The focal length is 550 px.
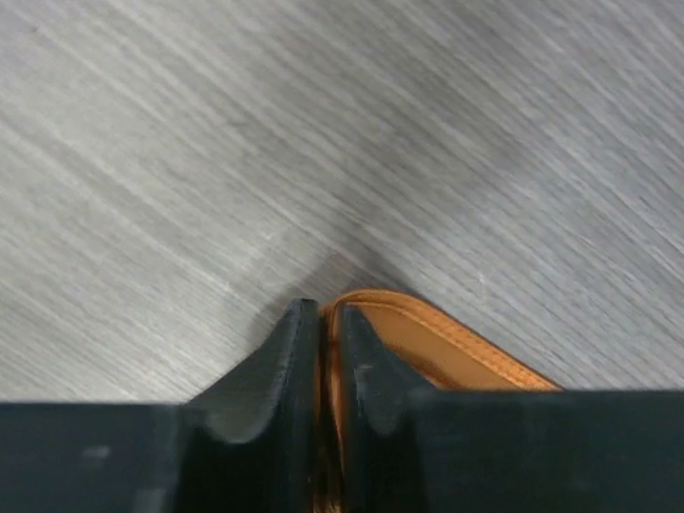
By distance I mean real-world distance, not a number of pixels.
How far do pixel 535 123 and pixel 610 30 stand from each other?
0.030m

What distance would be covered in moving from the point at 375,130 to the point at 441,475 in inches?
5.43

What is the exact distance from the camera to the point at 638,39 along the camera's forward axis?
0.474 feet

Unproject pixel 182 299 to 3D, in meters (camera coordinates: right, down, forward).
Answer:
(-0.056, 0.015, 0.191)

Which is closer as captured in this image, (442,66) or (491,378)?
(442,66)

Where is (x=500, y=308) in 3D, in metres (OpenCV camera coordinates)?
(0.052, 0.017, 0.180)

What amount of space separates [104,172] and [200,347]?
0.069 meters

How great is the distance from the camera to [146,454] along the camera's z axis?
3.2cm

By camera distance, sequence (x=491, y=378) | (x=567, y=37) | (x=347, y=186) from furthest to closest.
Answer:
(x=491, y=378), (x=347, y=186), (x=567, y=37)

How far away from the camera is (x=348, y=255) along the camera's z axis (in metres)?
0.178

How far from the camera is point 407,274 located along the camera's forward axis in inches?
7.03

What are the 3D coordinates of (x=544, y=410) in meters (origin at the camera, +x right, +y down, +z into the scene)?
(0.013, 0.010, 0.034)

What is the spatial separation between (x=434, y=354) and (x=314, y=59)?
0.340 ft

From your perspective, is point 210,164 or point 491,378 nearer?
point 210,164

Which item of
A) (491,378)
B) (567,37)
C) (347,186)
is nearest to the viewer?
(567,37)

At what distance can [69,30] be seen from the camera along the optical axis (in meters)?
0.157

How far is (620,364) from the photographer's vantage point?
0.605 feet

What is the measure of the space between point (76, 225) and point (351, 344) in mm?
120

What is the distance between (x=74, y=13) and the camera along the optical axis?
15.5 centimetres

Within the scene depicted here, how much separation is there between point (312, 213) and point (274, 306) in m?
0.037

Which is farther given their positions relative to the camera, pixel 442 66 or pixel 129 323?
pixel 129 323

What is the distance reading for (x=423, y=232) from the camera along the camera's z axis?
17.3 centimetres

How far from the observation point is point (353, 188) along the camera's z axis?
16.9cm
